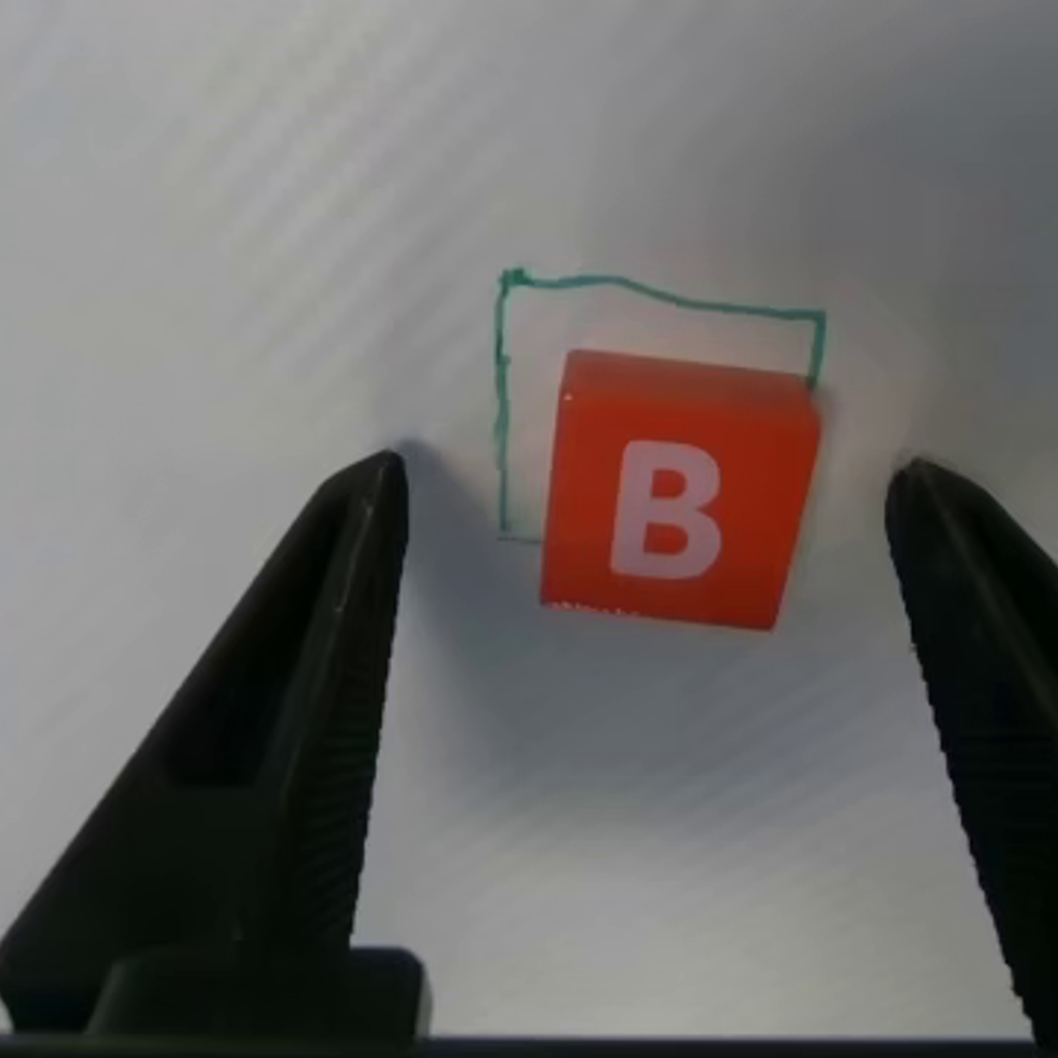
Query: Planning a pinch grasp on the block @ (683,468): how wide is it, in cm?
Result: Approx. 2.9 centimetres
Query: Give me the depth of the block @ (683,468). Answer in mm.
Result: Approx. 109 millimetres
